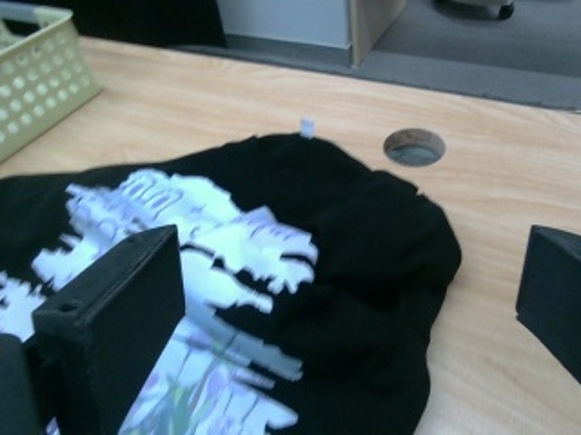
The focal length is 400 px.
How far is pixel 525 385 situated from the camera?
0.189 m

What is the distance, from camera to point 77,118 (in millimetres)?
431

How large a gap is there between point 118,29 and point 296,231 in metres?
1.390

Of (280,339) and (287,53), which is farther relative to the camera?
(287,53)

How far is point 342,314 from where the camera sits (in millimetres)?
202

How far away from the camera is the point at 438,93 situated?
359 millimetres

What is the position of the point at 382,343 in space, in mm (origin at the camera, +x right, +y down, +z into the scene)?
(46, 64, 196)

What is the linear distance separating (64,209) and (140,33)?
1.286m

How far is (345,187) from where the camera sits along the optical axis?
27.1cm

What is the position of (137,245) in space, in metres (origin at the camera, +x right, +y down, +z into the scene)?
(-0.032, 0.006, 0.086)

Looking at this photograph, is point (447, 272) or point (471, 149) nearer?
point (447, 272)

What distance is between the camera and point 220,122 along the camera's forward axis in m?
0.384

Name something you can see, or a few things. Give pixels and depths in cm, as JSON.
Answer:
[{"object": "shirt", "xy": [358, 218], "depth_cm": 22.6}]

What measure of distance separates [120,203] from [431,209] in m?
0.212

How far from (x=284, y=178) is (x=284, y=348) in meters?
0.131

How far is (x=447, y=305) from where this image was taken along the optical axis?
223 millimetres

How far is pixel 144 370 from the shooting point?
7.6 centimetres

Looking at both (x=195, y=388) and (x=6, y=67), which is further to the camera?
(x=6, y=67)
